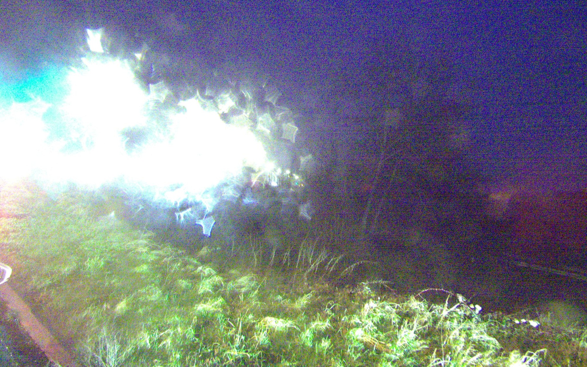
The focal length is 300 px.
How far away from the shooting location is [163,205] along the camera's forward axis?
2116 centimetres

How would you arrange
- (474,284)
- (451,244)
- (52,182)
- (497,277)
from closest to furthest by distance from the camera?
(52,182) < (474,284) < (497,277) < (451,244)

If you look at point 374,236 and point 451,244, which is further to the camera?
point 451,244

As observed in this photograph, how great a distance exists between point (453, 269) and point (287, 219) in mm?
18036

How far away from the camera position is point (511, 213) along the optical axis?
229 feet

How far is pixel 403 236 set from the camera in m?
28.4

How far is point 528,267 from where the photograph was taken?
2504cm

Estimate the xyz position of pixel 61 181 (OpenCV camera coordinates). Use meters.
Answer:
(-11.69, -0.49, 15.15)

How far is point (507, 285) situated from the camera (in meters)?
22.4

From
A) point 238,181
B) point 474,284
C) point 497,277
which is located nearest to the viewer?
point 474,284

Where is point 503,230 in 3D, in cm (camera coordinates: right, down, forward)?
(4694, 839, 6776)

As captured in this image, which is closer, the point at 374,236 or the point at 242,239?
the point at 242,239

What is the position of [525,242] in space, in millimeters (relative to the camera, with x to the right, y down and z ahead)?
(48456, 10254, 63407)

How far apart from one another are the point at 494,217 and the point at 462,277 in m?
60.2

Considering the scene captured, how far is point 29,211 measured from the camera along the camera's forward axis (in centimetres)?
690

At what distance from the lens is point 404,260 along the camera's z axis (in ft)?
74.8

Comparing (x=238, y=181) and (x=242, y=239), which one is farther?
(x=238, y=181)

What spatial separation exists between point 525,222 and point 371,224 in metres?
61.4

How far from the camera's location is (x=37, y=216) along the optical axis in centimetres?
653

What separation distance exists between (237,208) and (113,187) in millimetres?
12581

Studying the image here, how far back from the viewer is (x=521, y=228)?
67.7 metres

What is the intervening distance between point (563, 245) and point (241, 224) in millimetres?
68561

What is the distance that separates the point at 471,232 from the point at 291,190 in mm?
48744
